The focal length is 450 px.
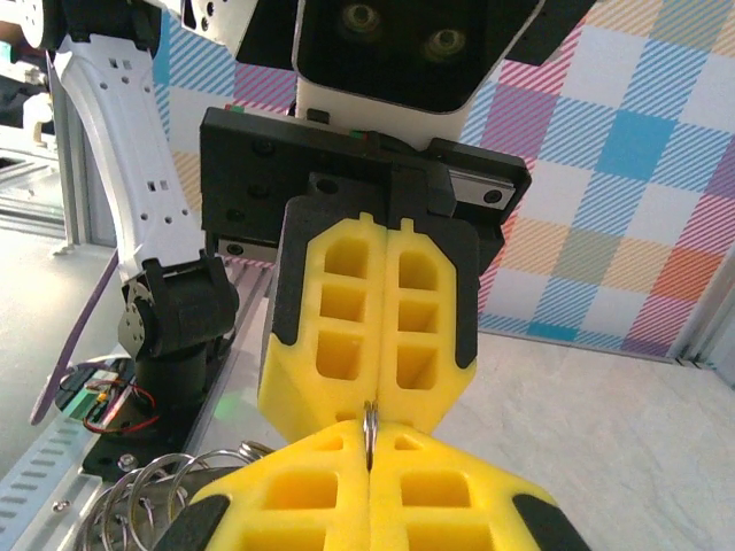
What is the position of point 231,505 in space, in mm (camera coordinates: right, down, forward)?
(-18, 32, 62)

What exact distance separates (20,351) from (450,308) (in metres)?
0.51

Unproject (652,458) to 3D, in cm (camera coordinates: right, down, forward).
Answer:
(32.1, 20.1, 49.4)

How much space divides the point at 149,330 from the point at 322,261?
0.962 feet

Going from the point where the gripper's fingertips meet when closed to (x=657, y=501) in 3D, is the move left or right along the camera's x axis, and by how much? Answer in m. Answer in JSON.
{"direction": "right", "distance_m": 0.289}

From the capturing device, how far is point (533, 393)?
22.14 inches

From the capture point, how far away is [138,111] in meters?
0.37

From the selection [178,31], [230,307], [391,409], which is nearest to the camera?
[391,409]

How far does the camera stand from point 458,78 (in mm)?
105

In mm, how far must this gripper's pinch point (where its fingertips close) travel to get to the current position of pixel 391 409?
10

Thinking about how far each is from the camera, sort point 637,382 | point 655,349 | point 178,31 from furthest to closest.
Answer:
point 655,349 > point 637,382 > point 178,31

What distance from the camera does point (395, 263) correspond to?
112 mm

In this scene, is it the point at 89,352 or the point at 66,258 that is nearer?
the point at 89,352

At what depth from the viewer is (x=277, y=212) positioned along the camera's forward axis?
138 millimetres

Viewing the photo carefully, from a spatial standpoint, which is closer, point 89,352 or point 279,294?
point 279,294

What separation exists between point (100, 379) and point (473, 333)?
40.3 centimetres

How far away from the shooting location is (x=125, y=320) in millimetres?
369

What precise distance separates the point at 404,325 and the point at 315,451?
0.04 meters

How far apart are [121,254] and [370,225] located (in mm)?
317

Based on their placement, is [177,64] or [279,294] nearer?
[279,294]

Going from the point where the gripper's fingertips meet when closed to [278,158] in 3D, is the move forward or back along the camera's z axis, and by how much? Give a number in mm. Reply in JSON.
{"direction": "forward", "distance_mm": 31}

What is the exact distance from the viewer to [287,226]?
0.357 feet

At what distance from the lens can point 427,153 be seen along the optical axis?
0.15m

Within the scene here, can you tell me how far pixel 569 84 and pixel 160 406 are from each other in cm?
62.7

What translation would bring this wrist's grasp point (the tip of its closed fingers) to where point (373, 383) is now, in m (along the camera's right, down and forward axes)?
(0.001, -0.011, 0.007)

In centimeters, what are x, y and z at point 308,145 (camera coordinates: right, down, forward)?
(-1.5, -3.6, 12.2)

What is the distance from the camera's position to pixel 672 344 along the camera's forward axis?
2.602 ft
